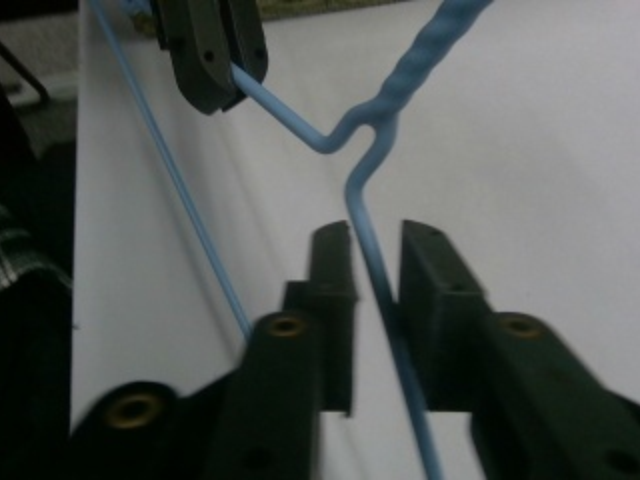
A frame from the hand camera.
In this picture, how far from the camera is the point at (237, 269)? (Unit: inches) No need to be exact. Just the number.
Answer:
9
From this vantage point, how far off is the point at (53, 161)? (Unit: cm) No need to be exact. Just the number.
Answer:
39
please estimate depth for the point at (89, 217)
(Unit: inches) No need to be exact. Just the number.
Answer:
10
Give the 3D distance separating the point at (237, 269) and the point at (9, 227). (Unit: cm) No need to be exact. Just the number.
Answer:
19
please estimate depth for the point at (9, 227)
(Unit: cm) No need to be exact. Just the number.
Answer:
31
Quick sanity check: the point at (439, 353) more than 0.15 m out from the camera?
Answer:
No
